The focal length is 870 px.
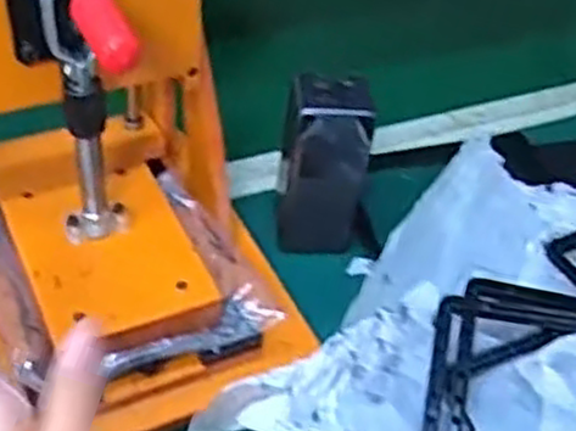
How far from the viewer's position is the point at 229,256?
572mm

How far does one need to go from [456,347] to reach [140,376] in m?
0.19

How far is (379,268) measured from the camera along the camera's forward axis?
617 mm

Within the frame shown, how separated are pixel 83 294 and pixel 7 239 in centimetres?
6.5

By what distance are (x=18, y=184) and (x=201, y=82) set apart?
14.8 centimetres

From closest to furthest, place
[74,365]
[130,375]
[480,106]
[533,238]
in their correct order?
1. [74,365]
2. [130,375]
3. [533,238]
4. [480,106]

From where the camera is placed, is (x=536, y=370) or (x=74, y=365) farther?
(x=536, y=370)

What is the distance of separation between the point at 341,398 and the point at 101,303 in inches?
6.21

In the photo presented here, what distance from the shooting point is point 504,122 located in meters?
0.78

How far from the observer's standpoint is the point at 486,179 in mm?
667

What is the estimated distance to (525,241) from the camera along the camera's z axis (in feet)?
2.06

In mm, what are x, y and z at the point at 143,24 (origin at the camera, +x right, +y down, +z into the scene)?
(-86, -113, 519)

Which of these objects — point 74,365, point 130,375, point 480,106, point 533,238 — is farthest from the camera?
point 480,106

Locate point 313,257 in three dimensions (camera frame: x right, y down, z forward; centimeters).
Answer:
(1.9, 3.2, 65.8)

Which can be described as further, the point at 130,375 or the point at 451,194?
the point at 451,194

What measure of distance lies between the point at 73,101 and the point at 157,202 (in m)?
0.12

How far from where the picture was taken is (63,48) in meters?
0.47

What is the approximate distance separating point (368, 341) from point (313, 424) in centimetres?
6.7

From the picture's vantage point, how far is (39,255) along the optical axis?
54.5 cm

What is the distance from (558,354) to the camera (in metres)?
0.55

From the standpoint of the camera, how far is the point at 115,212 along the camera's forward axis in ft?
1.85

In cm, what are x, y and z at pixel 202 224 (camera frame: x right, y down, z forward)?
(-5.8, 0.6, 59.5)

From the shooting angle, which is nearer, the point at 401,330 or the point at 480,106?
the point at 401,330
